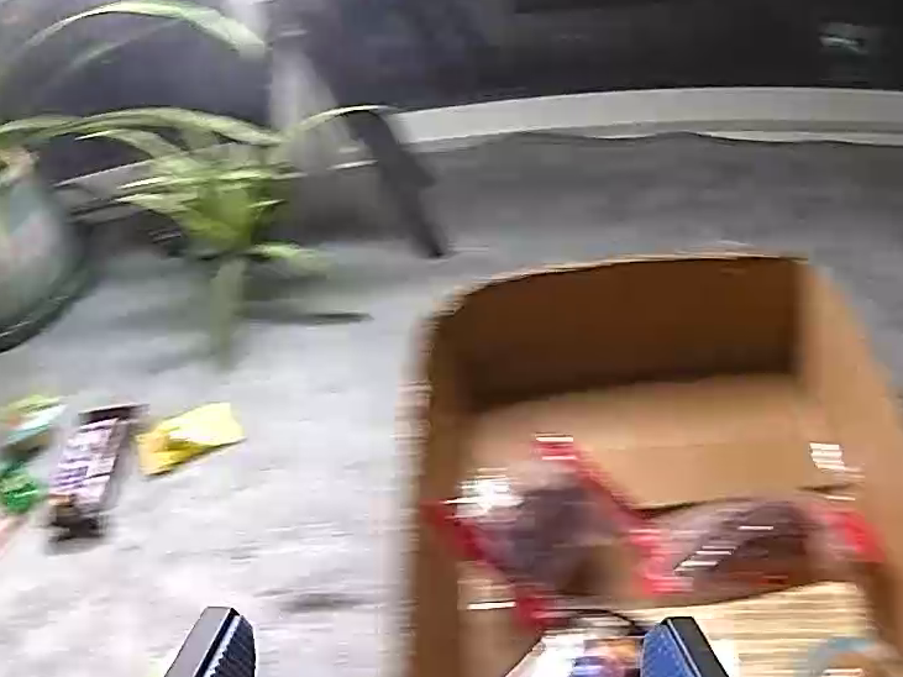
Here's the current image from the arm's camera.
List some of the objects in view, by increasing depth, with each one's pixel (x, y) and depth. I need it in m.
red snack package: [751, 546]; 0.239 m
red snack package: [540, 524]; 0.261 m
yellow candy packet: [163, 447]; 0.379 m
potted green plant: [224, 185]; 0.400 m

